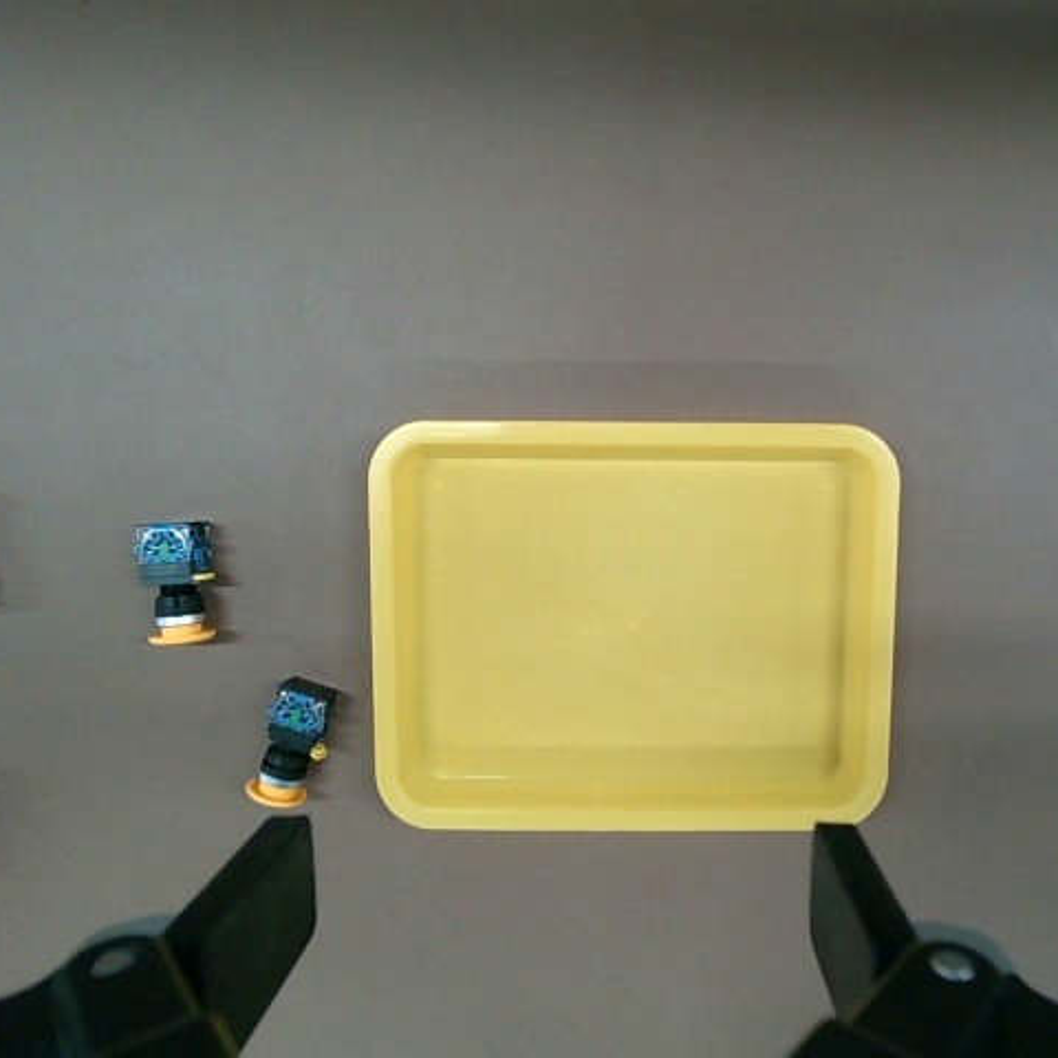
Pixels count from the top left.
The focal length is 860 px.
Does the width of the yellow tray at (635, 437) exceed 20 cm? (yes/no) Yes
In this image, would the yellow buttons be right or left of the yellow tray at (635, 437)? Left
